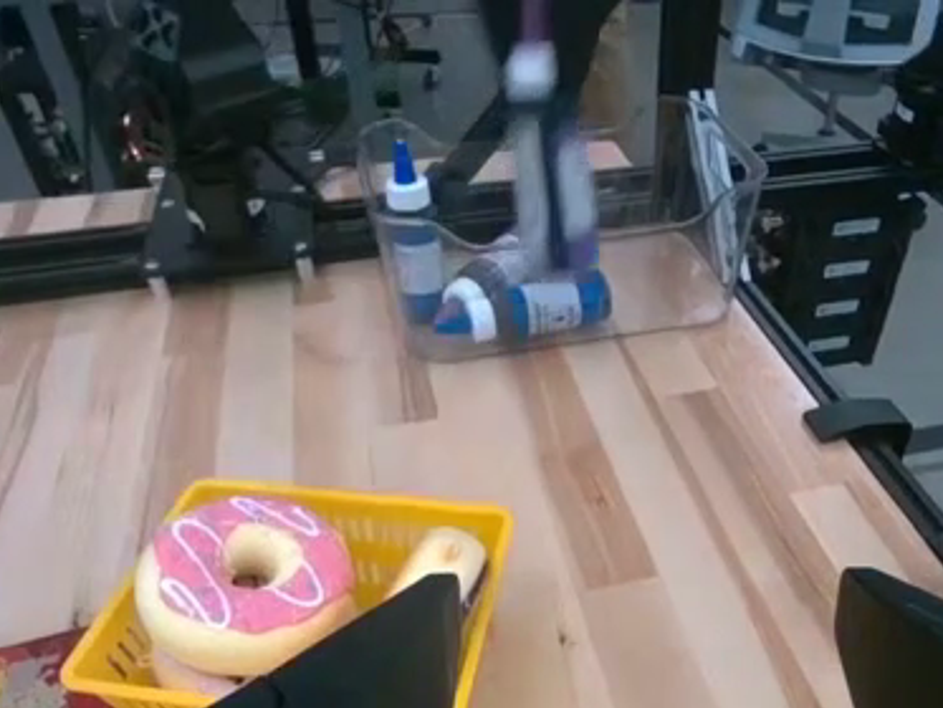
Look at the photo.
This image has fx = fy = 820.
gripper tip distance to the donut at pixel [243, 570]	277 mm
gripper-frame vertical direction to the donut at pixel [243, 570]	down
